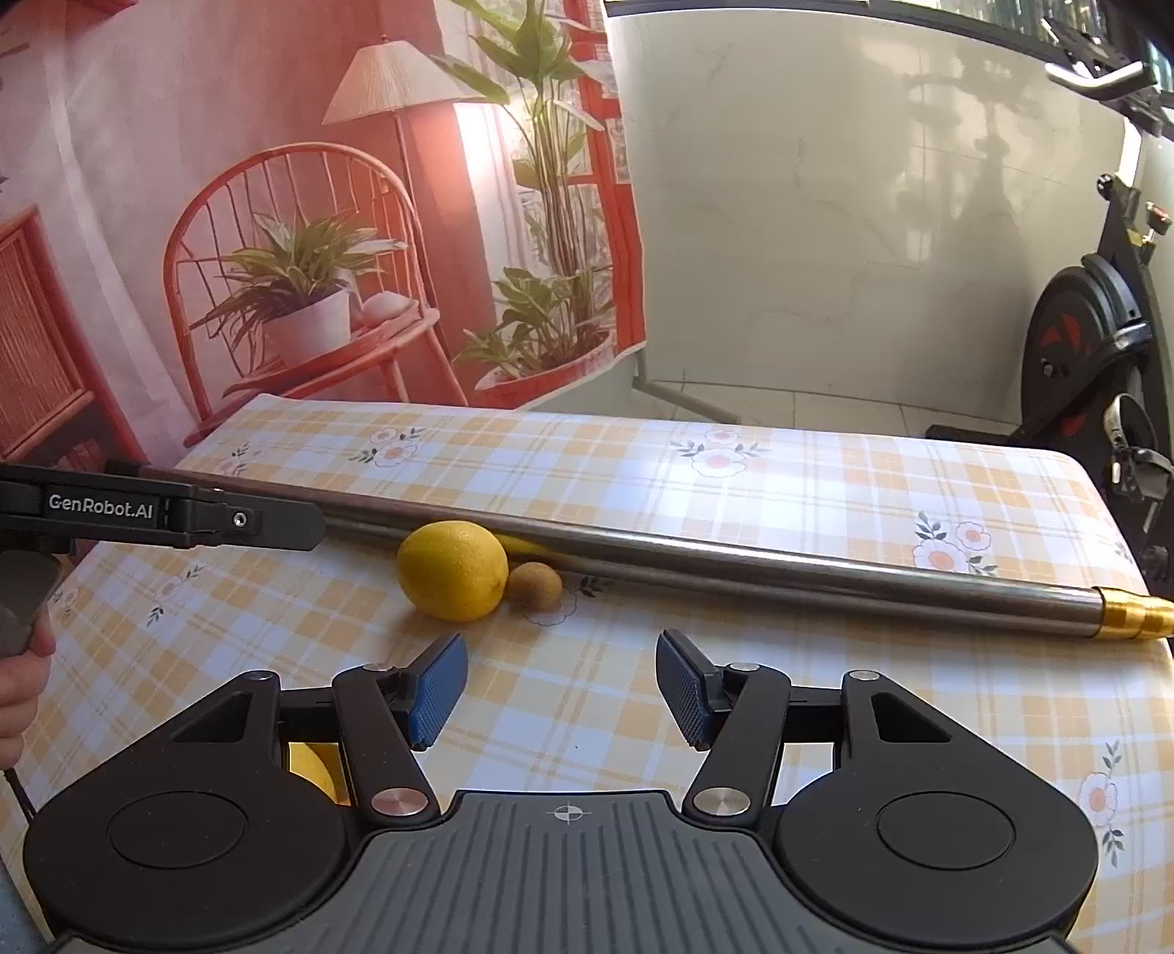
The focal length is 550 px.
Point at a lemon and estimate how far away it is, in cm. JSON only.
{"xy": [454, 568], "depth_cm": 27.4}
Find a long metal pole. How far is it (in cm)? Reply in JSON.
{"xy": [596, 551], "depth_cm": 29.7}
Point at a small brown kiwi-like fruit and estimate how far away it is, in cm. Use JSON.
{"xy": [536, 588], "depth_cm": 28.9}
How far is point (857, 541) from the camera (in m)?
0.298
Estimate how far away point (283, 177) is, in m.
0.587
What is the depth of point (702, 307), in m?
1.241
